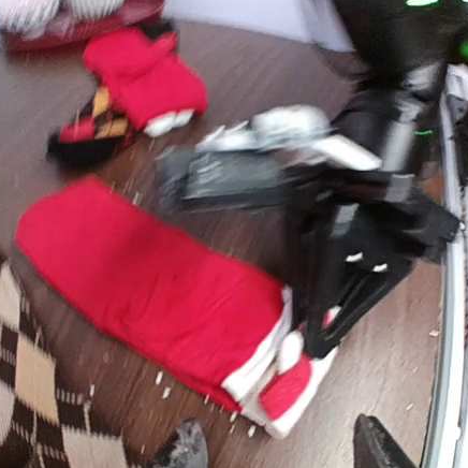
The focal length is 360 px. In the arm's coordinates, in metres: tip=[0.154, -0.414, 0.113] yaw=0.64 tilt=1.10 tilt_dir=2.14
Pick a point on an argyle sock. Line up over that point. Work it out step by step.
Argyle sock: pixel (38, 442)
Going straight down, the gripper lands at: (256, 459)
Offset right in the image ~ -0.121 m
Offset up in the image ~ -0.011 m (measured in the arm's xy plane; from this camera angle, the point appears above the landing spot)
Image right, in the arm's axes = (cos(yaw), sin(yaw)) = (cos(0.64), sin(0.64)) = (0.802, 0.597)
Image up, in the arm's axes = (-sin(yaw), cos(yaw)) = (-0.597, 0.802)
Move = offset right * image right + offset up * image up = -0.121 * (0.802, 0.597) + (-0.011) * (-0.597, 0.802) = (-0.090, -0.081) m
Goal = tip + move = (0.154, -0.414) + (-0.090, -0.081) = (0.064, -0.495) m
Length of the move = sqrt((-0.090)**2 + (-0.081)**2) = 0.121 m
Lined up to begin with (within 0.02 m)? 0.121 >= 0.02, so no
